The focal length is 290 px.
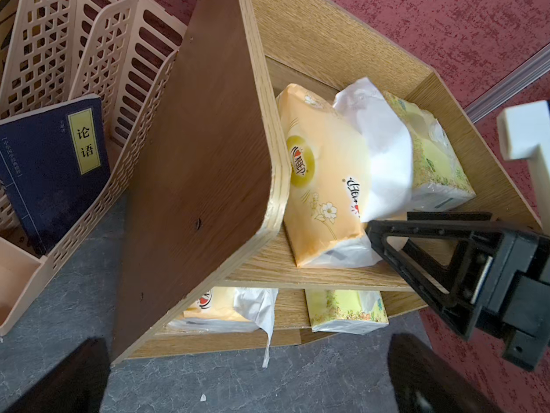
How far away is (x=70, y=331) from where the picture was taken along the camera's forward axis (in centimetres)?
37.8

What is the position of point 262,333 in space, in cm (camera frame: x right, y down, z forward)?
(-2.4, 19.7, 51.4)

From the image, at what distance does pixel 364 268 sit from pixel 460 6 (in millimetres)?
573

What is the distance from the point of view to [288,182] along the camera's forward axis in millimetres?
129

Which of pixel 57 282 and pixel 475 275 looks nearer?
pixel 475 275

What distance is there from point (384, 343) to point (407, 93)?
507mm

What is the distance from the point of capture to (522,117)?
194 mm

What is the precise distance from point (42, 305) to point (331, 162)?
1.339 feet

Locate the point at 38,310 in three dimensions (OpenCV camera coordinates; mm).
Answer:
(-307, 126, 367)

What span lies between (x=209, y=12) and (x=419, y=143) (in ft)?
0.786

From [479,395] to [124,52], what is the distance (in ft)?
1.561

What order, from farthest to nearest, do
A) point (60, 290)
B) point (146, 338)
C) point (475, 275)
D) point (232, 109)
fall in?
point (60, 290)
point (146, 338)
point (475, 275)
point (232, 109)

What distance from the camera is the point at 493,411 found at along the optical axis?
0.071m

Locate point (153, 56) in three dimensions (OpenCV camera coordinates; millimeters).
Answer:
(-175, -200, 394)

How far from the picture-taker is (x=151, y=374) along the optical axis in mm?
413

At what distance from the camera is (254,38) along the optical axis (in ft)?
0.557

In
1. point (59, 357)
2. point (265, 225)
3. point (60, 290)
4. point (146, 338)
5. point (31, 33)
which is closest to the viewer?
point (265, 225)

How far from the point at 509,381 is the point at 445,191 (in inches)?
24.31

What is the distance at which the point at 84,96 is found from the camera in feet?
1.124

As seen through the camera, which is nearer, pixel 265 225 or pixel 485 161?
pixel 265 225

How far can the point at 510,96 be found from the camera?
756 millimetres

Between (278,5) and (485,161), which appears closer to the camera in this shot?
(278,5)

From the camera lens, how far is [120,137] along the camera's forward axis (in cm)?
51.3
